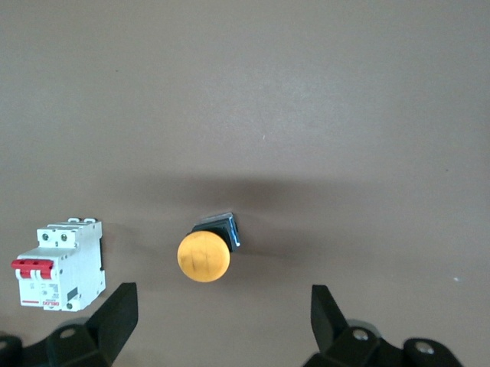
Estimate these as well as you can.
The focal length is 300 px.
> From the wrist camera view, how far is the red button at pixel (24, 265) from the fingertips? Give it in cm.
The red button at pixel (24, 265) lies roughly 18.1 centimeters from the fingertips.
> From the wrist camera view, how far is the yellow button at pixel (203, 254) from the fingertips? Give it in cm.
The yellow button at pixel (203, 254) lies roughly 5.8 centimeters from the fingertips.
